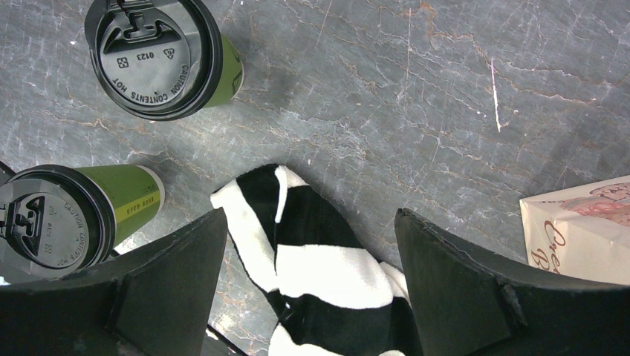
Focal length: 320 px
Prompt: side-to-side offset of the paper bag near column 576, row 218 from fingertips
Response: Right: 21.1 centimetres.

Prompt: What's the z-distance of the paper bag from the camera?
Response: About 25.4 centimetres.

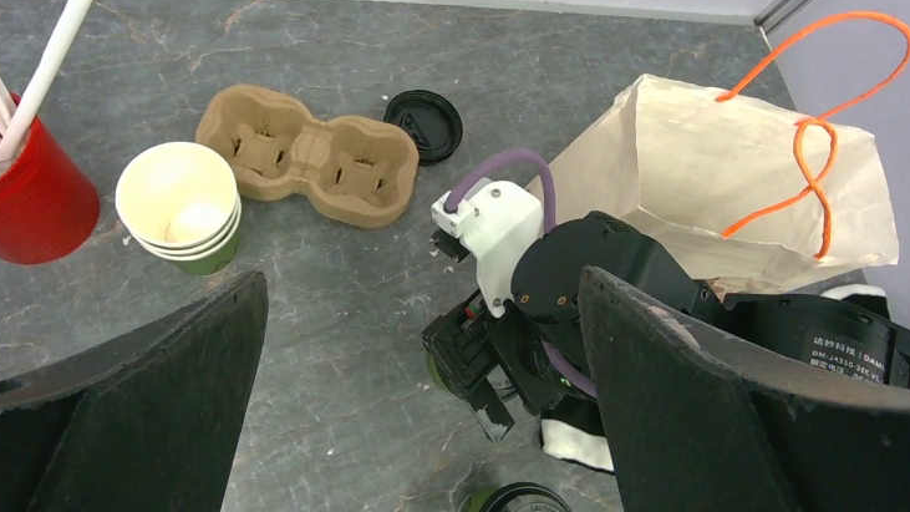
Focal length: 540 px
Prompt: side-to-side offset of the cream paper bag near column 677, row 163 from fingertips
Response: Right: 24.3 centimetres.

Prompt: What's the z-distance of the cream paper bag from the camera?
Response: About 51.4 centimetres.

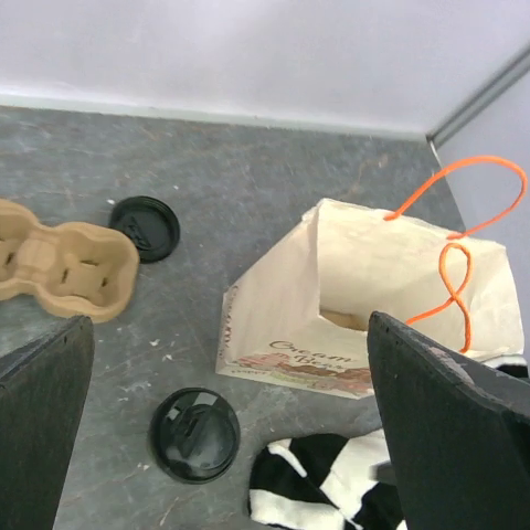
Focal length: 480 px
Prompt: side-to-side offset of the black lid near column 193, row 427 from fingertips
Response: Left: 3.7 centimetres.

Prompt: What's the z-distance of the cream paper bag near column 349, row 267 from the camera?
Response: About 55.0 centimetres.

